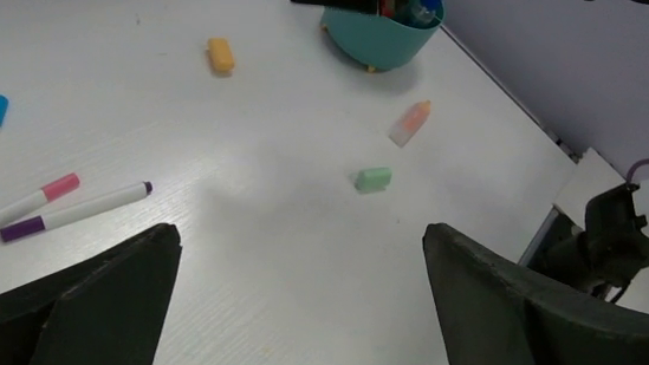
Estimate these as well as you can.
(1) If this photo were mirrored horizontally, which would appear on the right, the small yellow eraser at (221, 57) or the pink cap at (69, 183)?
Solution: the pink cap
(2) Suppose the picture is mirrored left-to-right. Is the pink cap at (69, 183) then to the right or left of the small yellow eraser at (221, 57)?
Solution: right
